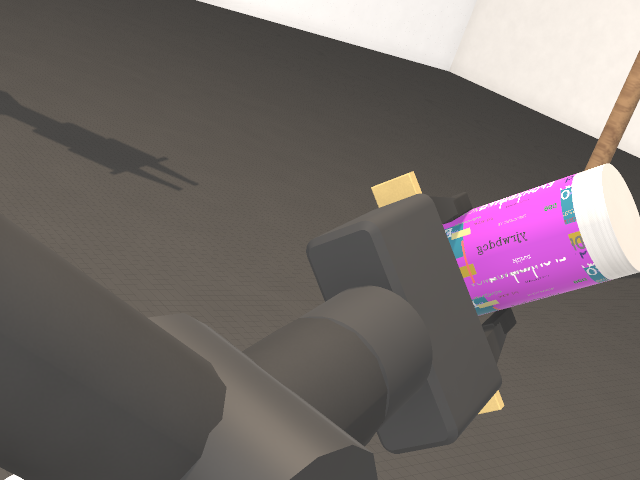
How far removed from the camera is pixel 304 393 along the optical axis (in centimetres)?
27.8

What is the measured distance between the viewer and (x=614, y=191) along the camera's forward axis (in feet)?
1.43

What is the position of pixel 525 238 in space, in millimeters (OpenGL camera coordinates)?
(100, 1, -437)

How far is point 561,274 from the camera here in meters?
0.44

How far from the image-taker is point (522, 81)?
13.278 ft

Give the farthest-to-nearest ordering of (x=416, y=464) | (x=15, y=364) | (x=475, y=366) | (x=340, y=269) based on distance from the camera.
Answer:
(x=416, y=464), (x=475, y=366), (x=340, y=269), (x=15, y=364)

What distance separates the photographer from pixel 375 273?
1.180 ft

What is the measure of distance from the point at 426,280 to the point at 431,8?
3.90 m

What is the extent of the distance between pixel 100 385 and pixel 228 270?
706mm

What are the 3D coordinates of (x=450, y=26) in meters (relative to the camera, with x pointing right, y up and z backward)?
(0.616, 1.008, -4.223)

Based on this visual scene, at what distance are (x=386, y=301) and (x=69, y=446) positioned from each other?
15.8 centimetres

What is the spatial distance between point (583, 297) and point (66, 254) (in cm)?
79.2

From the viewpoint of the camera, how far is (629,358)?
111.5 cm

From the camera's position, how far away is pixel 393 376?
0.32 metres

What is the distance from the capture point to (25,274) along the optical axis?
20.7cm

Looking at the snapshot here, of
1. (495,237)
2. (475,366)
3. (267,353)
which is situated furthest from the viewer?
(495,237)

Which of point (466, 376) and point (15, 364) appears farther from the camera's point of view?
point (466, 376)

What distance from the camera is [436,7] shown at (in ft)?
13.48

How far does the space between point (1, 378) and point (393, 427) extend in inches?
8.08

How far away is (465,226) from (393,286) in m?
0.12

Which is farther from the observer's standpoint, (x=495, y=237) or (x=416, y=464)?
(x=416, y=464)

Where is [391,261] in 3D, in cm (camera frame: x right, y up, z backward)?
(2.9, -0.9, -35.8)
